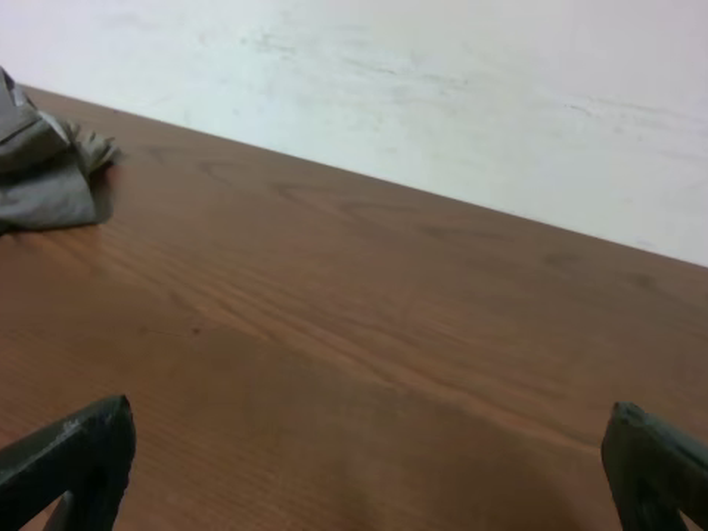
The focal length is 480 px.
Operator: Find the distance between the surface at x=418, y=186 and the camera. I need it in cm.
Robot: It's 63.5 cm away.
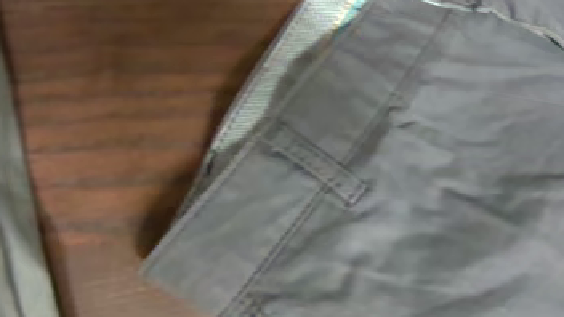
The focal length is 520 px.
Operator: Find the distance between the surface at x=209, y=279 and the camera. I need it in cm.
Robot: It's 23.3 cm away.
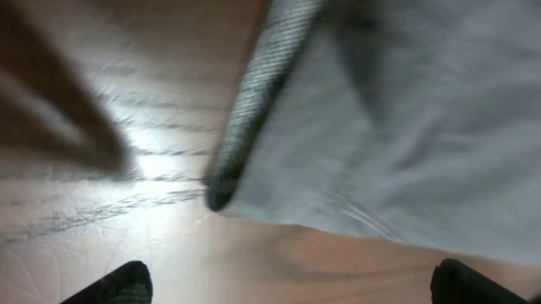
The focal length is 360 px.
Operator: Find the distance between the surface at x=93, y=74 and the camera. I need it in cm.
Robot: It's 9.0 cm away.
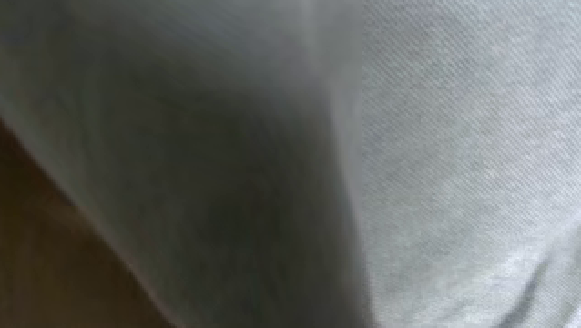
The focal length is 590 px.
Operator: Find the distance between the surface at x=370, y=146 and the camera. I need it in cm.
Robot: It's 11.5 cm away.
